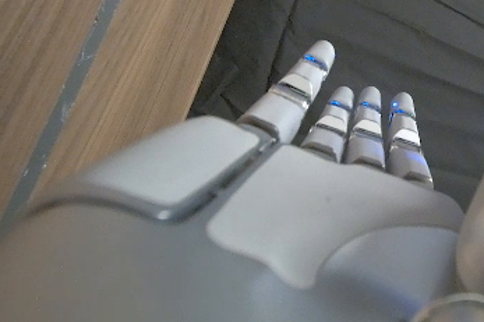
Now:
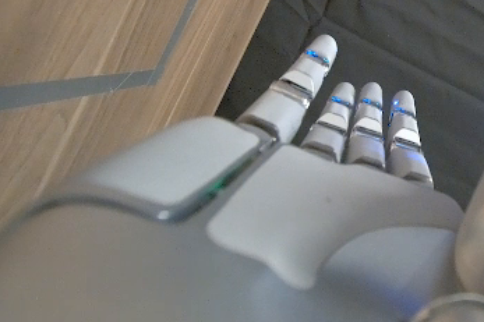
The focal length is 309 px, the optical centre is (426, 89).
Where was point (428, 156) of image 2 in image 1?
hidden
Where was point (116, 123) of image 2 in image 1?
out of view
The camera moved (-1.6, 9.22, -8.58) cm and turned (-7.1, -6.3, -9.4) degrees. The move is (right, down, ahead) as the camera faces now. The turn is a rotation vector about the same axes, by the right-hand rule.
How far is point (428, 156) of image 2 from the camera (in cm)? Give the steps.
In image 1: hidden, so can't triangulate
Depth ~ 88.7 cm
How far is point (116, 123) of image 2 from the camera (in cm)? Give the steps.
In image 1: out of view, so can't triangulate
Depth ~ 32.6 cm
